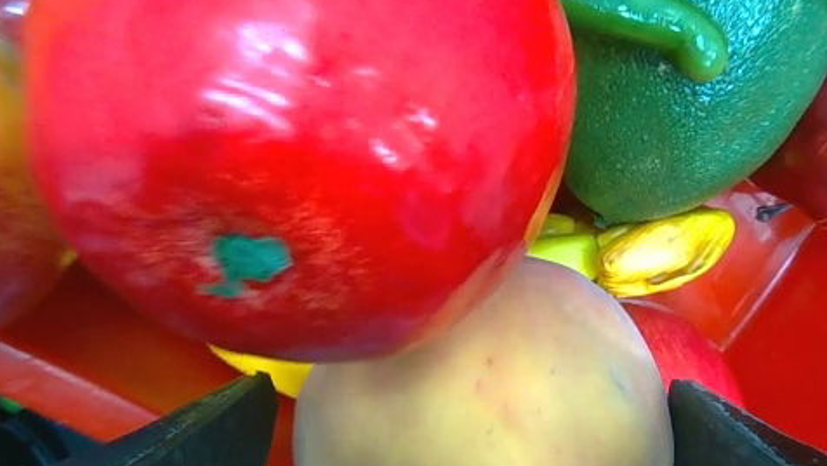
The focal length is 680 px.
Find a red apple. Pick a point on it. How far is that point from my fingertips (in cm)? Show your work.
Where the fingertips would meet: pixel (467, 399), depth ≈ 14.8 cm
Red apple: pixel (303, 68), depth ≈ 6.9 cm
Forward = object depth − fingertip depth = 6.9 − 14.8 = -7.9 cm
Right of the fingertips ≈ -1.2 cm
Down from the fingertips ≈ -4.7 cm
Straight-line distance = √(forward² + right² + down²) = √((-7.9)² + (-1.2)² + (-4.7)²) = 9.3 cm
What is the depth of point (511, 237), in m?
0.092
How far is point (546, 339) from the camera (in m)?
0.121
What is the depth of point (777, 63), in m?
0.140
